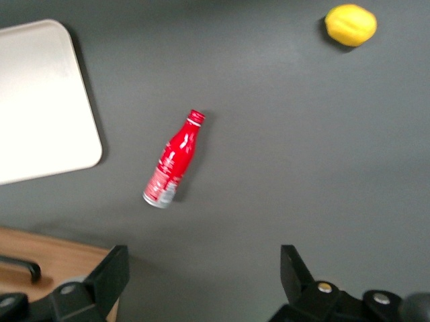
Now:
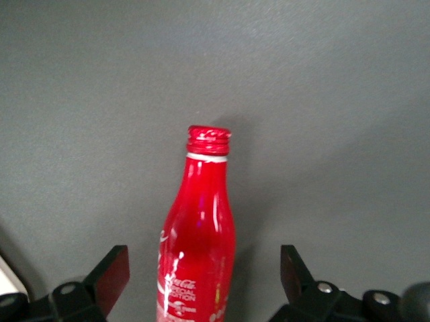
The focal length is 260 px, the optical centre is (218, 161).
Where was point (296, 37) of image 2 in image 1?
[244, 90]
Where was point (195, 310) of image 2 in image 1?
[170, 172]
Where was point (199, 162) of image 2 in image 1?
[190, 123]
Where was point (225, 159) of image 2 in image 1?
[200, 125]
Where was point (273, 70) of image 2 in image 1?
[231, 99]
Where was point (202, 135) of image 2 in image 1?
[194, 114]
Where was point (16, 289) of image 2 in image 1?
[98, 147]
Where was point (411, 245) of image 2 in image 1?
[260, 187]
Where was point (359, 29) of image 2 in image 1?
[268, 96]
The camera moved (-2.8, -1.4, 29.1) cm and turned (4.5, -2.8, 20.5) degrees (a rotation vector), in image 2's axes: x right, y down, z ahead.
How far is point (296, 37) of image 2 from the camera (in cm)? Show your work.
Same point in image 1: (244, 90)
Lens distortion: small
Without the rotation = (244, 90) rotated by (-4.5, 2.8, -20.5) degrees = (233, 104)
Shift in y = 104 - 37 = 67 px
Pixels from centre = 104 - 161 = -57 px
Depth = (focal length · move down - pixels from centre · move ahead) / shift = (260 · (-1.4) - (-57) · 29.1) / 67 = (-364 - (-1658.7)) / 67 = 1294.7 / 67 = 19.3 cm
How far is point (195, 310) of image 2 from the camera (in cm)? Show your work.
Same point in image 1: (170, 172)
Lens distortion: small
Without the rotation = (170, 172) rotated by (-4.5, 2.8, -20.5) degrees = (193, 206)
Shift in y = 206 - 310 = -104 px
Pixels from centre = 206 - 161 = 45 px
Depth = (focal length · move down - pixels from centre · move ahead) / shift = (260 · (-1.4) - 45 · 29.1) / (-104) = (-364 - 1309.5) / (-104) = -1673.5 / (-104) = 16.1 cm
